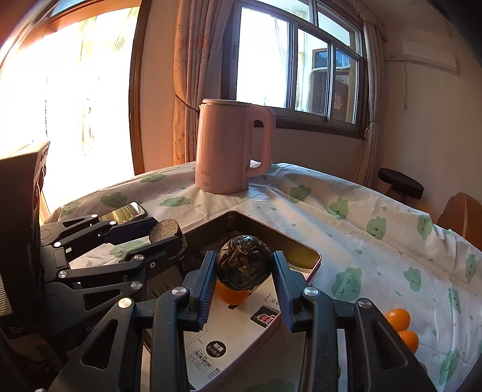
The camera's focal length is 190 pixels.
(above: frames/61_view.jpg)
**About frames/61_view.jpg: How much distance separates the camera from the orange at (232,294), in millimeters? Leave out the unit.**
172

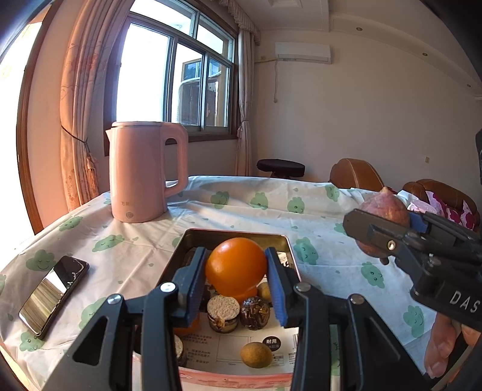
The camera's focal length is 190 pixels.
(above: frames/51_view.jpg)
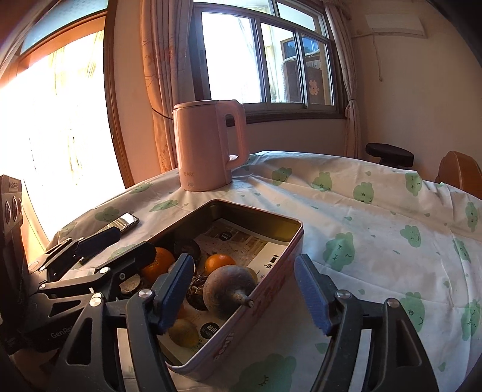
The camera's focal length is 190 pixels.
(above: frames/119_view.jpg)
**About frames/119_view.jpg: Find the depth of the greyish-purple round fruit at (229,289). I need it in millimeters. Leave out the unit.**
130

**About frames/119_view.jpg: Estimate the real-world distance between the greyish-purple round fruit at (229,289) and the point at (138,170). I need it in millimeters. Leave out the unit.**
1069

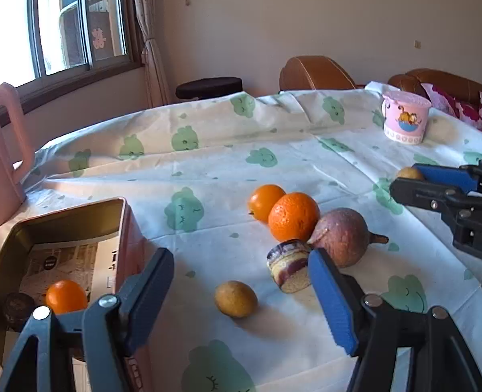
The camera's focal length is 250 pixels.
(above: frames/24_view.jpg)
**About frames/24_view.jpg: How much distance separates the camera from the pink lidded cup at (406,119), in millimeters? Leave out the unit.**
352

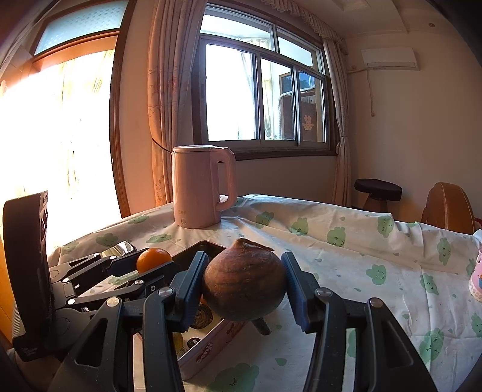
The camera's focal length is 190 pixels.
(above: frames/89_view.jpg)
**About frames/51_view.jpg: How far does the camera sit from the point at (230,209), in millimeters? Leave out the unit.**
417

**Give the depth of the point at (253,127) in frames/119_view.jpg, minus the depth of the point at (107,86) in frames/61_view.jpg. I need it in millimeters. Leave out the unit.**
620

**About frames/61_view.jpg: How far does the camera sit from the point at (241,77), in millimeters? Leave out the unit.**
1038

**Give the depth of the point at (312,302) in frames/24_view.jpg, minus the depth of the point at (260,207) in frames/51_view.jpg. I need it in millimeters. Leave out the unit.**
-269

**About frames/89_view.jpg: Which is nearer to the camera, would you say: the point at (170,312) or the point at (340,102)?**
point at (170,312)

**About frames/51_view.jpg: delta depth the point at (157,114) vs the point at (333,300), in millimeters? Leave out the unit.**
1167

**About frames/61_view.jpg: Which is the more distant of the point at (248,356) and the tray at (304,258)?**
tray at (304,258)

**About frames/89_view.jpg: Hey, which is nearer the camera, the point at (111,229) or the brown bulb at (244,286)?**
brown bulb at (244,286)

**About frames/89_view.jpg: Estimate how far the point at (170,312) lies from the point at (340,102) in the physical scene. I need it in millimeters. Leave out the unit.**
2461

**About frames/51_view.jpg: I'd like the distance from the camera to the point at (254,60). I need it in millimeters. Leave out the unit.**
2075

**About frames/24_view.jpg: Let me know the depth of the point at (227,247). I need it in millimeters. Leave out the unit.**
215

